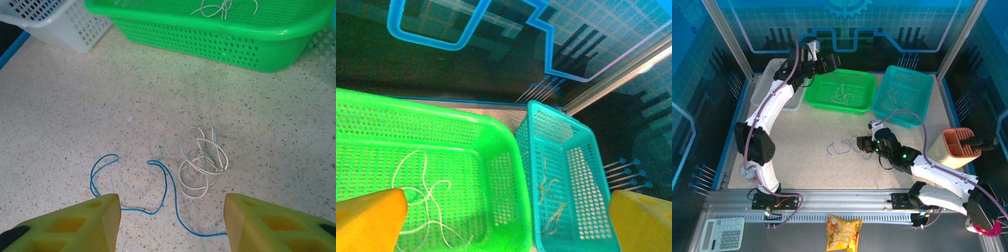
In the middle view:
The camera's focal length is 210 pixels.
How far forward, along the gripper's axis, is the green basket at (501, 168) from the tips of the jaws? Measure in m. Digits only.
0.273
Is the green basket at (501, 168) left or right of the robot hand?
left
